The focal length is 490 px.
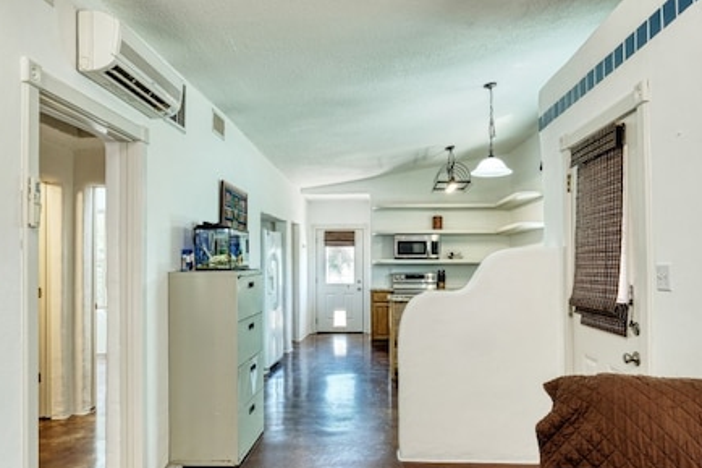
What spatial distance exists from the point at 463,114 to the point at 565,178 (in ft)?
6.85

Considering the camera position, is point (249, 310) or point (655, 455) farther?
point (249, 310)

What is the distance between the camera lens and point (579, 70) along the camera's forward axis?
108 inches

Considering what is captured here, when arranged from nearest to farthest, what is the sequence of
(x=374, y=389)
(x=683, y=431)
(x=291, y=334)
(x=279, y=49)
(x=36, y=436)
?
(x=683, y=431) < (x=36, y=436) < (x=279, y=49) < (x=374, y=389) < (x=291, y=334)

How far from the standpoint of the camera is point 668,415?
1.32 metres

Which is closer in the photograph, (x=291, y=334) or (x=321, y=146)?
(x=321, y=146)

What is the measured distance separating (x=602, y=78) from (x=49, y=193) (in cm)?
413

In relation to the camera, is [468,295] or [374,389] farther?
[374,389]

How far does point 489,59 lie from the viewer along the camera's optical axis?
3.39 metres

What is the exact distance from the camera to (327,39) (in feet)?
9.20

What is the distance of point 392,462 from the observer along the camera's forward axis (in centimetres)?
311

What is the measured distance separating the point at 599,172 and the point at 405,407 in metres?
1.87

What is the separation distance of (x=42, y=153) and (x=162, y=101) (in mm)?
1817

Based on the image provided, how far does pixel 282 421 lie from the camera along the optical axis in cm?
395

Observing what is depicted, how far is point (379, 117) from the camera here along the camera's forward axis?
4585 millimetres

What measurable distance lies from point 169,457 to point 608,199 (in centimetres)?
294

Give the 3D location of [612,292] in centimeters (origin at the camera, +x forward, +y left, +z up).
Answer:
(225, -124, -28)

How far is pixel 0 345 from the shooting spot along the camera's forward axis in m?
1.74

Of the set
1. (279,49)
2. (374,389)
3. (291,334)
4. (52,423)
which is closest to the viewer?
(279,49)

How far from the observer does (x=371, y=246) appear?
8069 millimetres

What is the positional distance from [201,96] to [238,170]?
1017 mm

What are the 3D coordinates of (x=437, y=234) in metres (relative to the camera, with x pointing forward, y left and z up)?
(7.73, -1.39, -0.01)

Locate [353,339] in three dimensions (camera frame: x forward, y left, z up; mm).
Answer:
(8050, -50, -1765)
